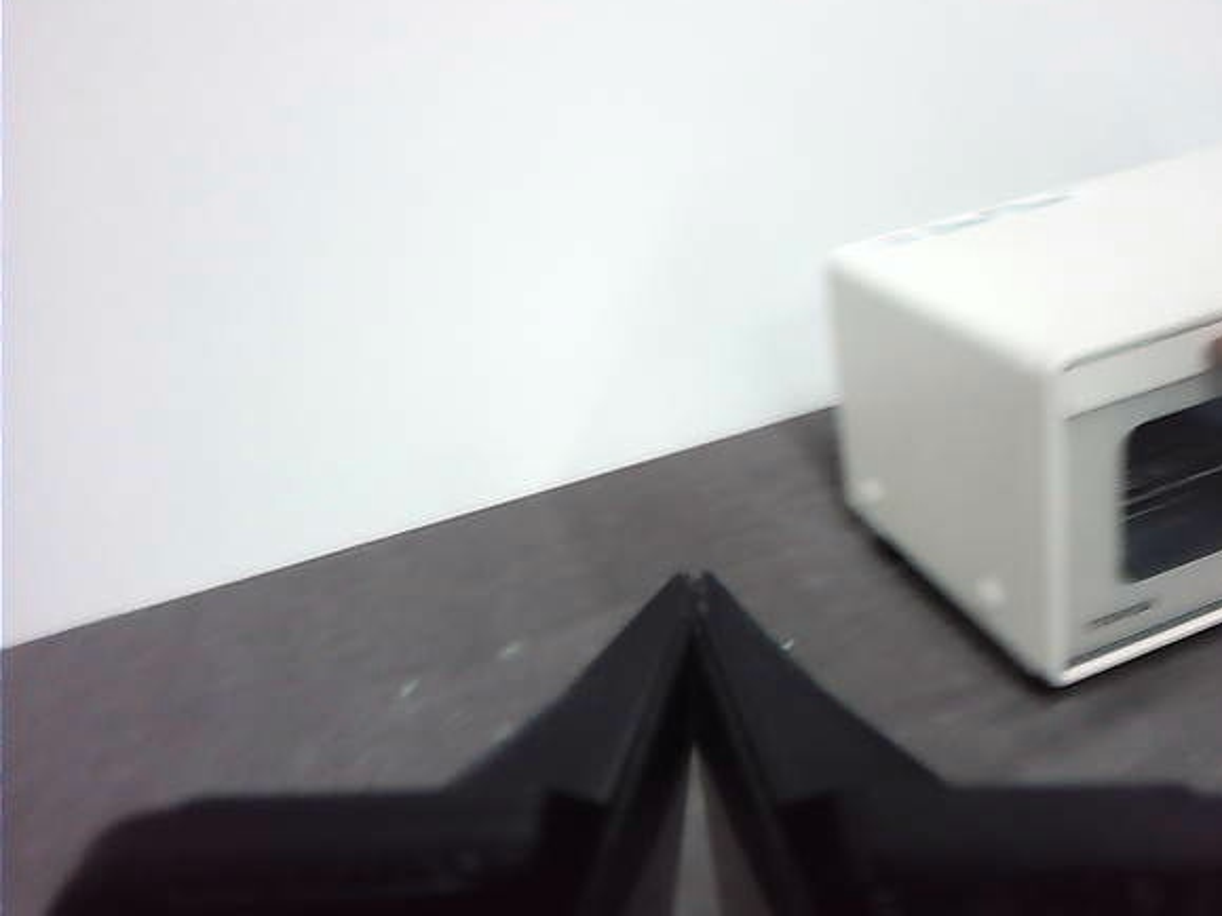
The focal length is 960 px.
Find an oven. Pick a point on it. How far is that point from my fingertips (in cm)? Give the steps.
Where the fingertips would meet: at (698, 641), depth ≈ 12.3 cm
Oven: at (1056, 389), depth ≈ 40.5 cm
Ahead = object depth - fingertip depth = 40.5 - 12.3 = 28.2 cm
Right of the fingertips ≈ 15.3 cm
Down from the fingertips ≈ -3.9 cm
Total distance = sqrt(ahead^2 + right^2 + down^2) = sqrt(28.2^2 + 15.3^2 + (-3.9)^2) = 32.3 cm
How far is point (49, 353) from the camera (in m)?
0.629
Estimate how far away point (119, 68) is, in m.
0.587
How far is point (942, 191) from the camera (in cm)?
79.4
